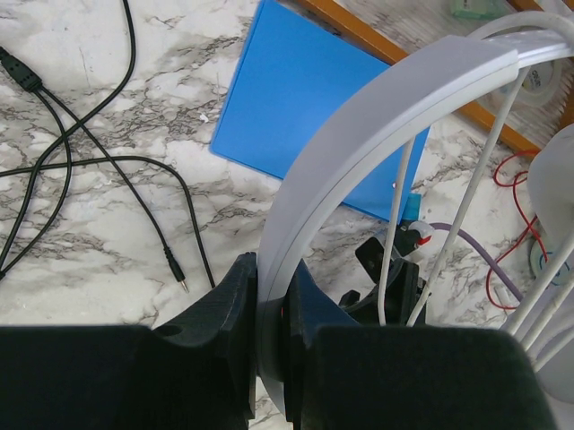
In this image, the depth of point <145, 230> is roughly 31.6cm.
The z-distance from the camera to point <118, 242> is 30.8cm.
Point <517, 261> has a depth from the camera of 52.8cm.
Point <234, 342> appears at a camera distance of 7.6cm.
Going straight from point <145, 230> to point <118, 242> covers 2.4cm.
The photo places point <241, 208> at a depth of 35.1cm.
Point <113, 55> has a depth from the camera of 29.5cm.
